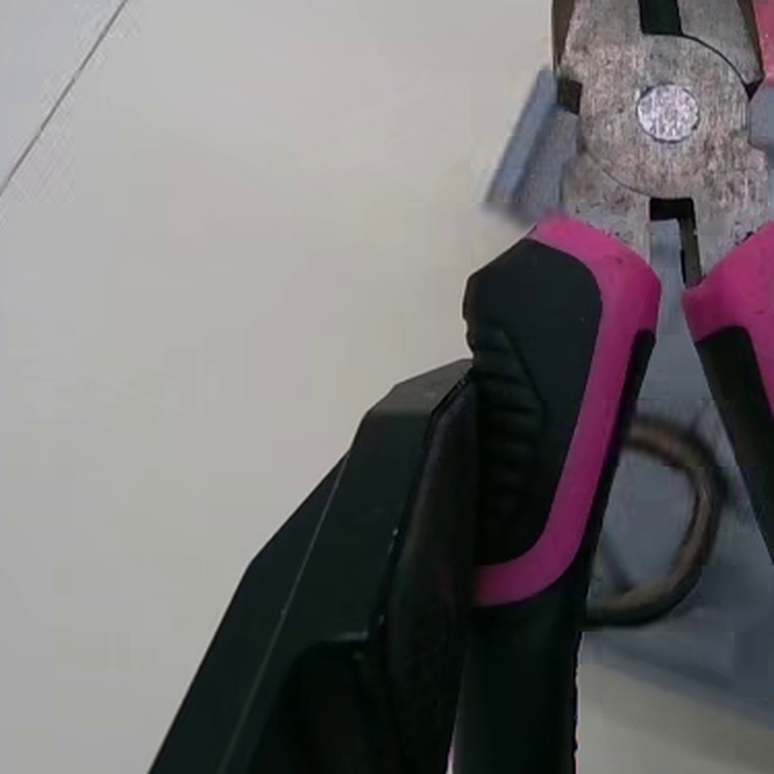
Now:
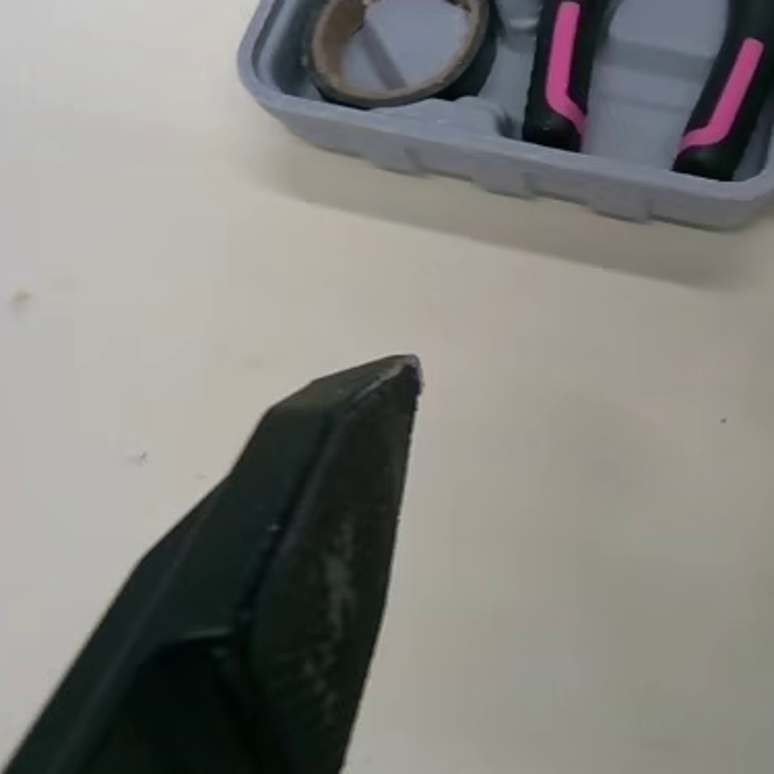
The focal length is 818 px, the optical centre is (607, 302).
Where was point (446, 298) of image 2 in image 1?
out of view
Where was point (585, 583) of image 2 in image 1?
out of view
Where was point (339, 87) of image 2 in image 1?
hidden
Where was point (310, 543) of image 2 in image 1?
on the gripper
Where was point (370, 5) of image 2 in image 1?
hidden
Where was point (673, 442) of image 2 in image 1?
out of view
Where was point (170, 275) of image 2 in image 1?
hidden
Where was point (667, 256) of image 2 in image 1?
out of view
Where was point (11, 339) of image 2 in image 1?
out of view
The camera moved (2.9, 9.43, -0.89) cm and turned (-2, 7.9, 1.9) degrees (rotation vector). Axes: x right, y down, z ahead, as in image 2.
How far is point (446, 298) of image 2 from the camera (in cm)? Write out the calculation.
Same point in image 1: out of view, so can't triangulate
Depth by eye ≈ 16.7 cm
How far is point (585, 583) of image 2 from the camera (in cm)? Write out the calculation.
Same point in image 1: out of view, so can't triangulate
Depth by eye ≈ 14.6 cm
